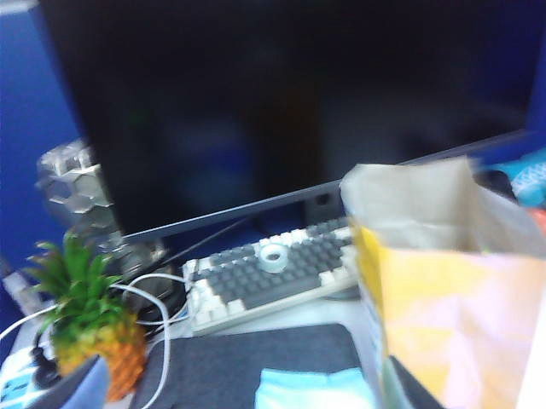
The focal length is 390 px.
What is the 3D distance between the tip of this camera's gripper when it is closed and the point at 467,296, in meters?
0.207

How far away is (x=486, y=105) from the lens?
55.3cm

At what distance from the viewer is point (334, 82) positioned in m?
0.467

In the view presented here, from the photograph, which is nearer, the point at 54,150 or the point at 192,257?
the point at 54,150

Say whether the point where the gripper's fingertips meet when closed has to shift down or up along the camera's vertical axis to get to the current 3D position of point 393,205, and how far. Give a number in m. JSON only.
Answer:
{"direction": "up", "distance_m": 0.038}

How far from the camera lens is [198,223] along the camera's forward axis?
507mm

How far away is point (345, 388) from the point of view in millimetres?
400

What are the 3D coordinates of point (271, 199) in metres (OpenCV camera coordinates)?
(-0.012, -0.008, 0.523)

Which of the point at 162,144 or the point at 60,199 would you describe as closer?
the point at 162,144

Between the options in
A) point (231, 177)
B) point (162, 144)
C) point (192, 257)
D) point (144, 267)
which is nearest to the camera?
point (162, 144)

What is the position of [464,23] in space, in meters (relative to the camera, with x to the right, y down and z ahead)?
(0.227, -0.225, 0.480)

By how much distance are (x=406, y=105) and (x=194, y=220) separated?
0.318 m

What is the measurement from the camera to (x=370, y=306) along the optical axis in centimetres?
33.0

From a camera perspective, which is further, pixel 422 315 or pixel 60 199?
pixel 60 199

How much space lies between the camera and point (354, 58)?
460 millimetres

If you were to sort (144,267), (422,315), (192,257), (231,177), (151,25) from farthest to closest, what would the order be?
(192,257) → (144,267) → (231,177) → (151,25) → (422,315)

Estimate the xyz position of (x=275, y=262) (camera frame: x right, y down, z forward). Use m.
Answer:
(-0.007, 0.089, 0.598)

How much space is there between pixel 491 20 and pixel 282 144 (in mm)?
307

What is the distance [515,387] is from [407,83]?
36.0cm

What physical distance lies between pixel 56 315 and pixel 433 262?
386 millimetres

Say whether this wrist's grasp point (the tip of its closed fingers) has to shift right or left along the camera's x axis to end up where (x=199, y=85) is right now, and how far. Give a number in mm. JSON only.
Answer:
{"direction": "left", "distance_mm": 79}

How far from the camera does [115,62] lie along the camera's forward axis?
1.271 feet

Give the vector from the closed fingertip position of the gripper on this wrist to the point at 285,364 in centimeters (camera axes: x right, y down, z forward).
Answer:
(1.5, 16.0, 38.7)

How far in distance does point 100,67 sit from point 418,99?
0.383 meters

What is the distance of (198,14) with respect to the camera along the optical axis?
0.388 metres

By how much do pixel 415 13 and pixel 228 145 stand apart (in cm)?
26.9

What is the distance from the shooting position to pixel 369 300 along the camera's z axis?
0.328 meters
